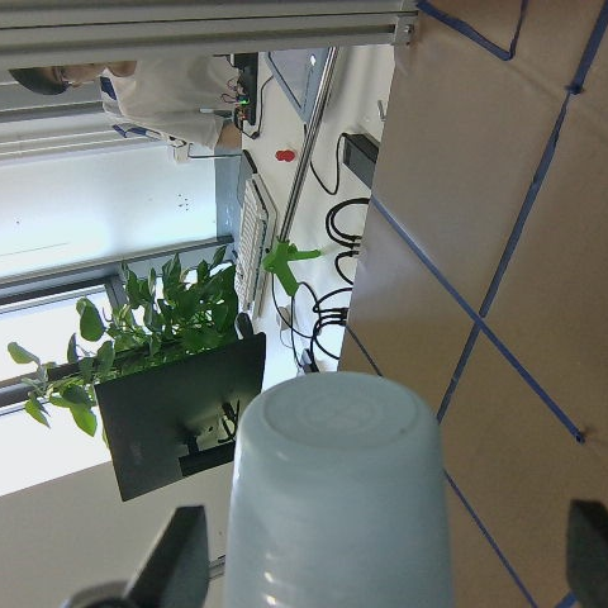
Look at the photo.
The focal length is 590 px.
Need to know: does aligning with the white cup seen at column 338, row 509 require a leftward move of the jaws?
yes
